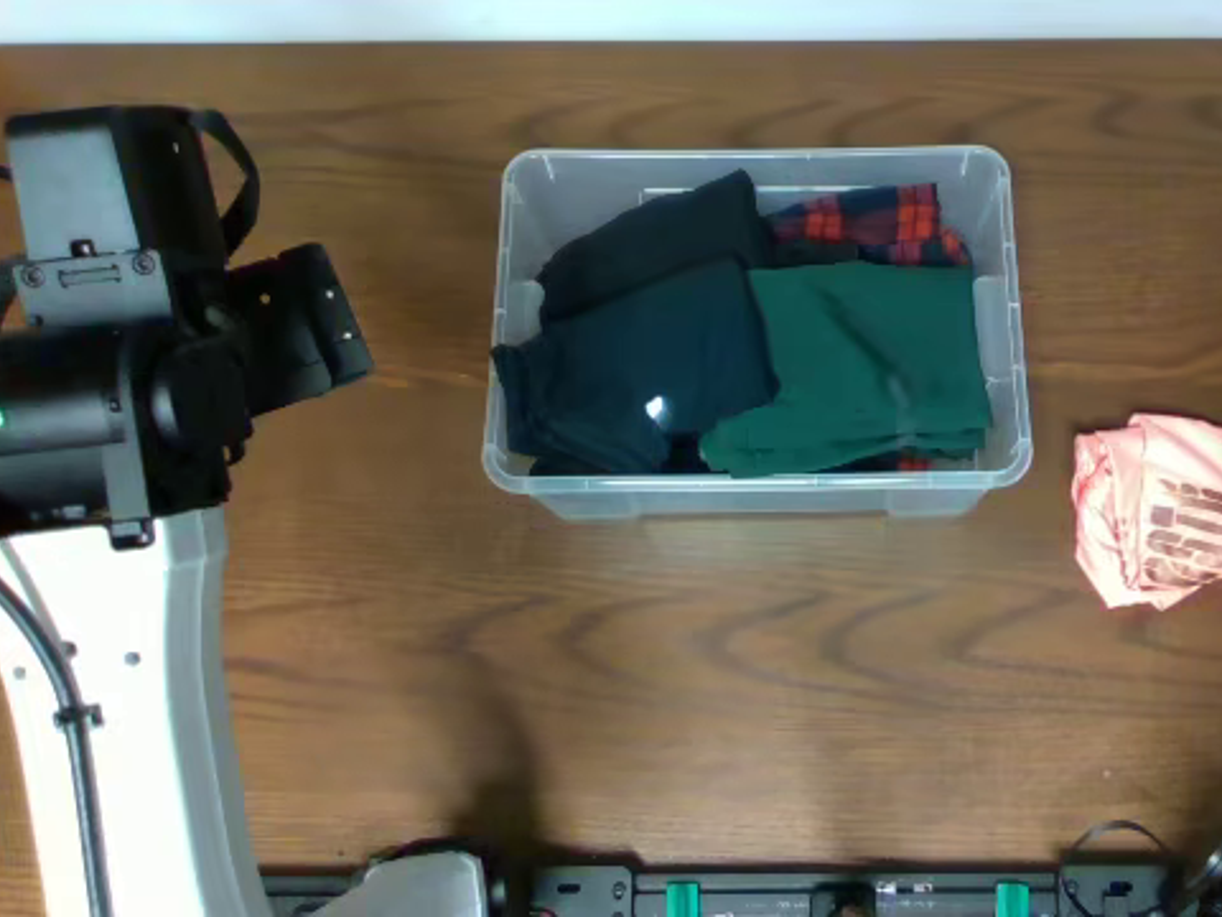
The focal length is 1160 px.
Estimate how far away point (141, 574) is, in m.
0.355
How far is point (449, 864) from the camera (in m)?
0.661
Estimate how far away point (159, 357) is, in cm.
37.0
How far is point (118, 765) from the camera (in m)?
0.358
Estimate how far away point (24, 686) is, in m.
0.357
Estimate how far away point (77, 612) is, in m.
0.354
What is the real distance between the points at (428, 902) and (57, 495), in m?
0.349
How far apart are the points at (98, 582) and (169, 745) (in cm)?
5.6
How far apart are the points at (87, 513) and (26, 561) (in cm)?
2.4
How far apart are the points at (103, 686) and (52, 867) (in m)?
0.060
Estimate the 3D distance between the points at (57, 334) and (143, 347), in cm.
3.0
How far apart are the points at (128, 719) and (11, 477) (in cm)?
8.1
